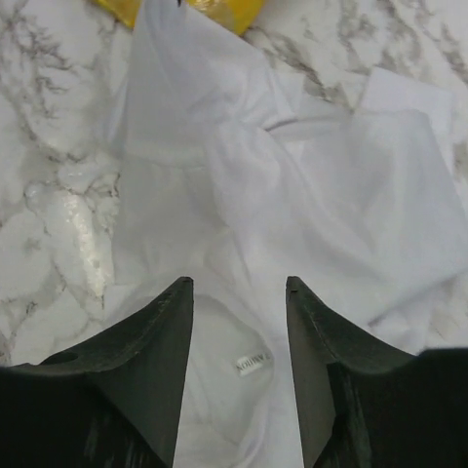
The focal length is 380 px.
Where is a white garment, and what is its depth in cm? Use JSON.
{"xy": [254, 185], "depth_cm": 37.6}
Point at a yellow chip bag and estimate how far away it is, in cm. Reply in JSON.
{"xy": [235, 15], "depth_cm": 37.1}
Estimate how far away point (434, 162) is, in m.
0.341
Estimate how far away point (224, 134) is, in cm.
39.3
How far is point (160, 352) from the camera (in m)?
0.102
